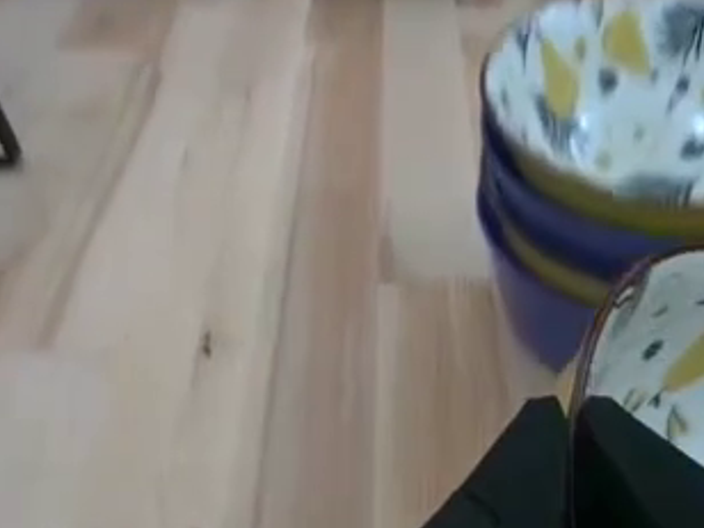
pixel (163, 506)-pixel (85, 339) closer to camera = pixel (163, 506)
estimated depth of pixel (501, 346) (cm) = 26
pixel (700, 186) z-depth (cm) = 24
camera-to-pixel (648, 129) distance (cm) = 25
viewer distance to pixel (531, 323) (cm) = 24
pixel (643, 138) camera range (cm) = 25
Distance (pixel (700, 186), pixel (85, 339)) (cm) = 22
